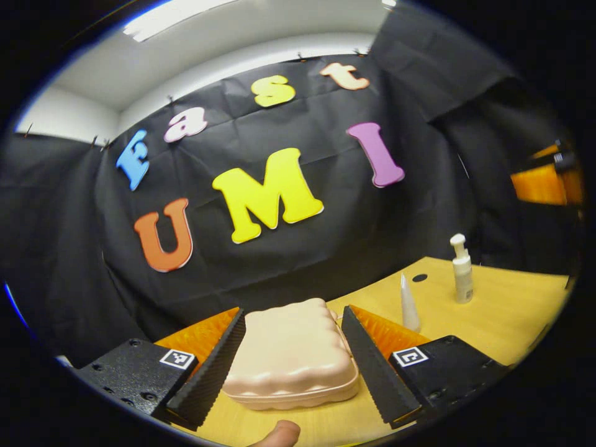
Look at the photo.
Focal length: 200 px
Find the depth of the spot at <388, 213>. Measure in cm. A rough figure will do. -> 65
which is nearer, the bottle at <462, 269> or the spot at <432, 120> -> bottle at <462, 269>
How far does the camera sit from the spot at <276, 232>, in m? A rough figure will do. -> 0.65
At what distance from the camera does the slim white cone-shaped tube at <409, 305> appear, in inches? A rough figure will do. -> 11
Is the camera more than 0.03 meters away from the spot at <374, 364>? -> yep
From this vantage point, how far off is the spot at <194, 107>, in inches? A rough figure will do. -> 28
